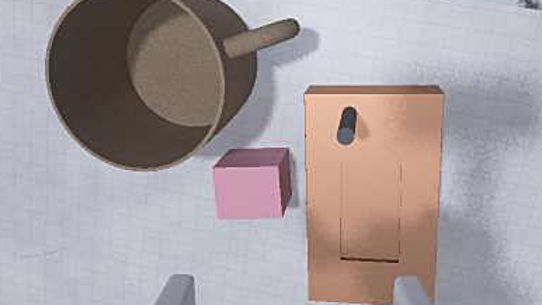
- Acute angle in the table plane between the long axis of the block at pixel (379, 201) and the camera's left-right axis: 88°
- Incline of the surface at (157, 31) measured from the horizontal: 0°
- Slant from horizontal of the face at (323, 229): 0°
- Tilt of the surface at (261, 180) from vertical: 90°
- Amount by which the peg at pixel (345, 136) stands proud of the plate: 4.8 centimeters
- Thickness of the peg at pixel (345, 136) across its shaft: 0.8 centimeters
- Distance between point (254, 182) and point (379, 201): 7.2 centimeters
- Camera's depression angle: 70°
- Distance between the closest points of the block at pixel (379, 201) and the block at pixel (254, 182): 1.2 centimeters
